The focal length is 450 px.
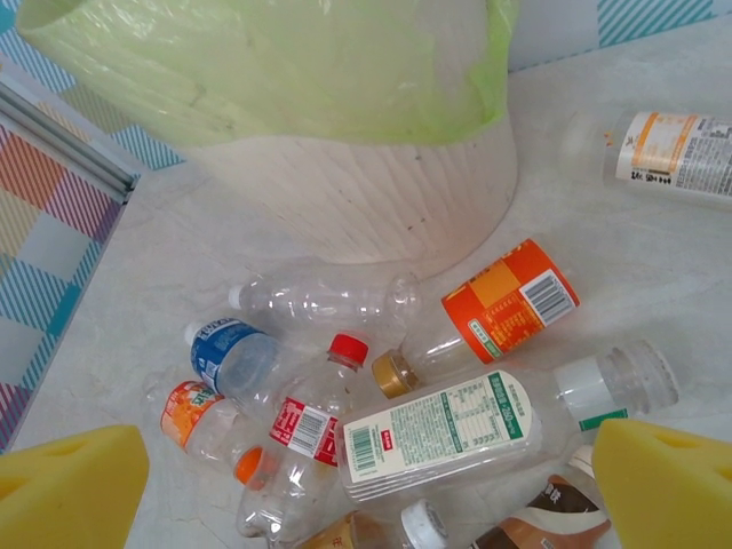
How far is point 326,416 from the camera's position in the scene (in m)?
0.325

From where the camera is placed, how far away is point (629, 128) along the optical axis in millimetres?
309

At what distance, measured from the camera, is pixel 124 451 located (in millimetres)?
86

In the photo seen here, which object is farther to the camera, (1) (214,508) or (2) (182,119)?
(1) (214,508)

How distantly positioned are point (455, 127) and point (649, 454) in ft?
0.723

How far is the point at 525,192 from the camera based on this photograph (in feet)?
1.291

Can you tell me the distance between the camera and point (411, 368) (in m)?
0.327

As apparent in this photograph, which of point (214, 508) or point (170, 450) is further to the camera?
point (170, 450)

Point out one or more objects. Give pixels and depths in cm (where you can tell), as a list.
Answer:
- blue-labelled bottle (227, 352): 39.2 cm
- orange cap (248, 464): 36.3 cm
- bare clear bottle (326, 295)
- red-capped bottle (309, 418): 32.3 cm
- larger white-and-green-labelled bottle (440, 429): 26.9 cm
- orange-labelled bottle (509, 300): 29.3 cm

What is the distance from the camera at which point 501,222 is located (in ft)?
1.285

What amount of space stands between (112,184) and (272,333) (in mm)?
547

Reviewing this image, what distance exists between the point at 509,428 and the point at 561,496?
0.046 m

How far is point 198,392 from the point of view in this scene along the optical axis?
0.402 m

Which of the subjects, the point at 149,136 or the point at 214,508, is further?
the point at 149,136

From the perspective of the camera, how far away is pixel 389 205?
304 mm

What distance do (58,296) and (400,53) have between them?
74.8 cm

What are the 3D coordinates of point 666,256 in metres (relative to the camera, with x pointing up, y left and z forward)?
(0.014, -0.216, 0.314)

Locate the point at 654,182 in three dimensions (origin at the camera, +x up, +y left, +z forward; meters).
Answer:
(0.065, -0.203, 0.307)
